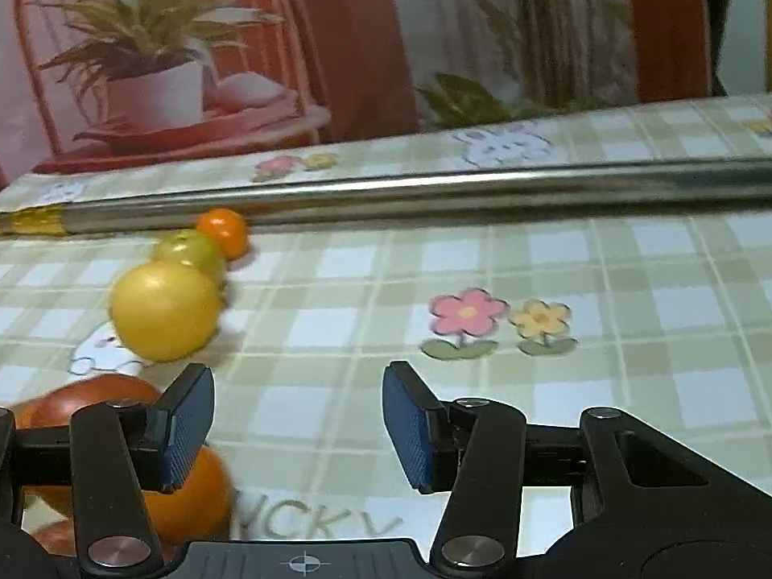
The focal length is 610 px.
Question: Pushing the small orange @ column 224, row 225 rightward: does that bring it nearer the image centre?
Answer: yes

Question: Turned upside down by a half turn, would the image show the yellow lemon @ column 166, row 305 in its right half?
Answer: yes

